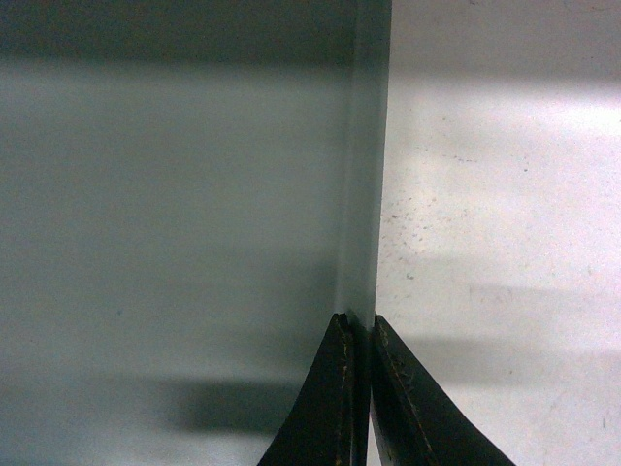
Find out if pixel (224,146) is farther than 20 centimeters from the camera
True or false?
False.
Pixel (298,357) is how far from the camera in centimeters?
10.6 centimeters.
what is distance of pixel (519,447) to the camera
Answer in centimeters.
10.8 centimeters.
